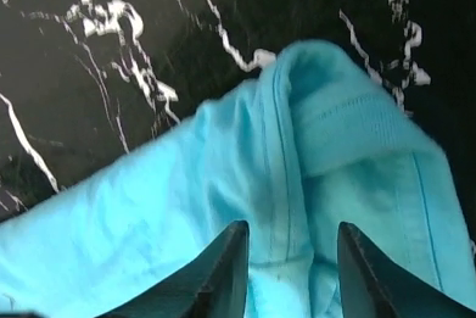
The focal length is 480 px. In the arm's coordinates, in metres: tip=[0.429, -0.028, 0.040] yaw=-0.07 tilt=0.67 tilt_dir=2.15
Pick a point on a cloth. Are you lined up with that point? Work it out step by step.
Cloth: pixel (307, 150)
Spot straight below the gripper: (300, 224)
Error right in the image ~ 0.000 m
Error up in the image ~ 0.024 m
Image right, in the arm's axes = (cos(yaw), sin(yaw)) = (cos(-0.07), sin(-0.07)) = (0.998, -0.070)
Image up, in the arm's axes = (-sin(yaw), cos(yaw)) = (0.070, 0.998)
Move = error right * image right + error up * image up = 0.000 * (0.998, -0.070) + 0.024 * (0.070, 0.998) = (0.002, 0.024) m
Goal = tip + move = (0.429, -0.028) + (0.002, 0.024) = (0.431, -0.004) m
Distance to move = sqrt(0.002**2 + 0.024**2) = 0.024 m
Lined up (within 0.02 m)? 0.024 >= 0.02, so no
